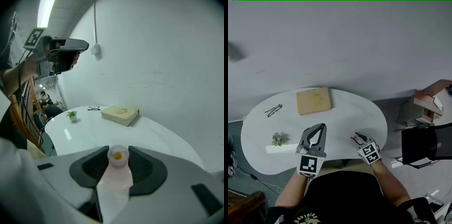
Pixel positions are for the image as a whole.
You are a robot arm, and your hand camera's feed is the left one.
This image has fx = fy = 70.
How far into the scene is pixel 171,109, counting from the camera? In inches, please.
12.2 inches.
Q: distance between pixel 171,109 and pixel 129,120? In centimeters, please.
26.9 centimeters.
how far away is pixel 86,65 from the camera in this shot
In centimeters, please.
74.4 centimeters.
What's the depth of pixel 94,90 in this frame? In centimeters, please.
79.4 centimeters.
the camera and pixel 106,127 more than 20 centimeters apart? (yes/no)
Yes.
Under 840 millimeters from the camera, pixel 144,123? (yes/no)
Yes.
